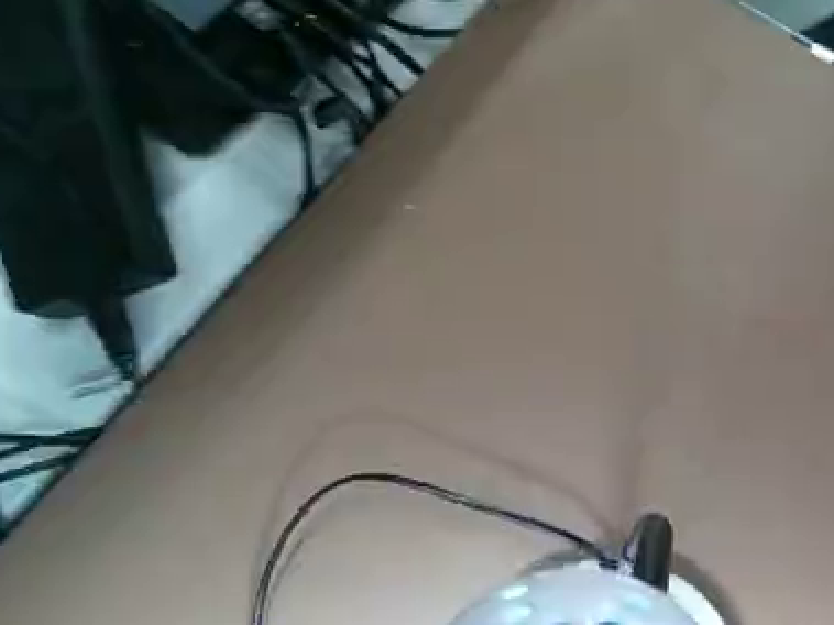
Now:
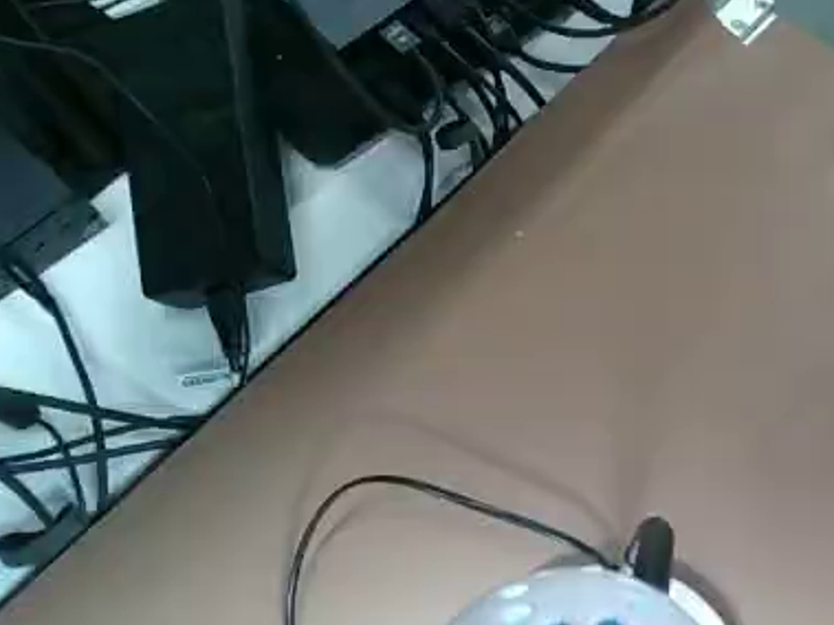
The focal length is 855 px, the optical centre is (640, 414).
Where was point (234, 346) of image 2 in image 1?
[120, 353]
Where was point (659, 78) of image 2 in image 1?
[537, 35]
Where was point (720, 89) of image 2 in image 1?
[600, 42]
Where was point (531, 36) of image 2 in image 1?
[399, 2]
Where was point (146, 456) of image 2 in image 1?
[40, 477]
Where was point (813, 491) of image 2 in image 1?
[730, 436]
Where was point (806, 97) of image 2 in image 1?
[688, 44]
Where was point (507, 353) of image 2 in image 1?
[410, 331]
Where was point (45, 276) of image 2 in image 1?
out of view
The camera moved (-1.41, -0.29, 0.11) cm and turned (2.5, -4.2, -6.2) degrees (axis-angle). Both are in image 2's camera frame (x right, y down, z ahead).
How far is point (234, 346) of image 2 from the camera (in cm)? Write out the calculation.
In image 1: (120, 353)
Lens distortion: small
Without the rotation = (120, 353) rotated by (-2.5, 4.2, 6.2) degrees = (211, 342)
Disparity in x = 211 - 234 = -23 px
Pixels from centre = 211 - 640 = -429 px
Depth = (focal length * move right - pixels from centre * move ahead) / disparity = (855 * (-1.41) - (-429) * 0.11) / (-23) = (-1205.55 - (-47.19)) / (-23) = -1158.36 / (-23) = 50.4 cm
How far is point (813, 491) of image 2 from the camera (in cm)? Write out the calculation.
In image 1: (730, 436)
Lens distortion: small
Without the rotation = (730, 436) rotated by (-2.5, 4.2, 6.2) degrees = (789, 487)
Disparity in x = 789 - 813 = -24 px
Pixels from centre = 789 - 640 = 149 px
Depth = (focal length * move right - pixels from centre * move ahead) / disparity = (855 * (-1.41) - 149 * 0.11) / (-24) = (-1205.55 - 16.39) / (-24) = -1221.94 / (-24) = 50.9 cm
